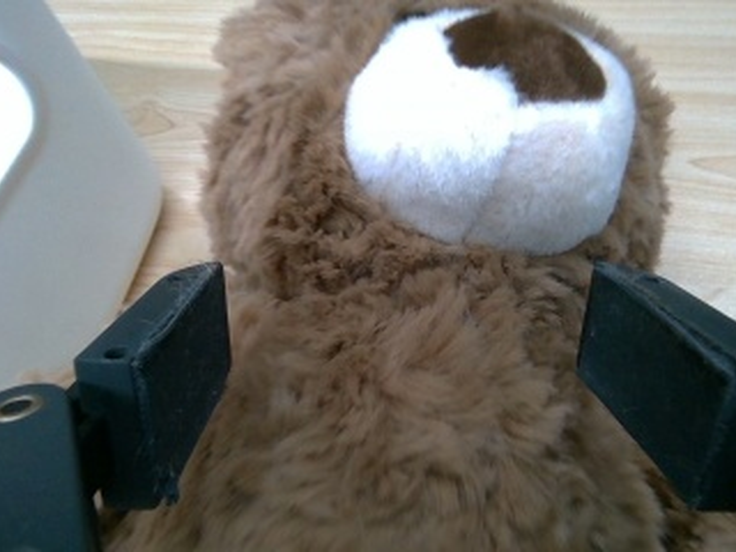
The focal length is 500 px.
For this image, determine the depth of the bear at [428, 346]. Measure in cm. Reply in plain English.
Depth: 10.4 cm.

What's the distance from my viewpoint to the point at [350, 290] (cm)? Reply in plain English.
Maybe 11.5 cm.

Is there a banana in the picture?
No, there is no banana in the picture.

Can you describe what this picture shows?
A brown plush toy with a white muzzle lies on a wooden surface between two black gripper jaws, with part of a whitish plastic object at the left.

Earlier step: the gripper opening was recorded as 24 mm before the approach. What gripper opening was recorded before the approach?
24 mm

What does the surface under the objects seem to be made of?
It seems to be made of light-coloured wood.

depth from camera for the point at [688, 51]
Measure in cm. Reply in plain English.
That's 24.4 cm.

